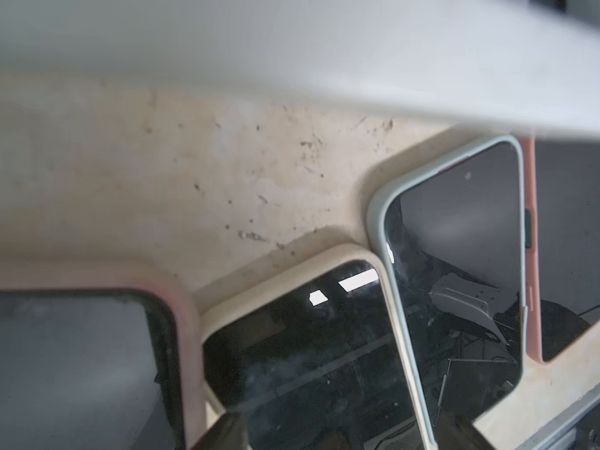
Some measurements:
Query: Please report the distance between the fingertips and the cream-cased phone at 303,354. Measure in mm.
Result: 24 mm
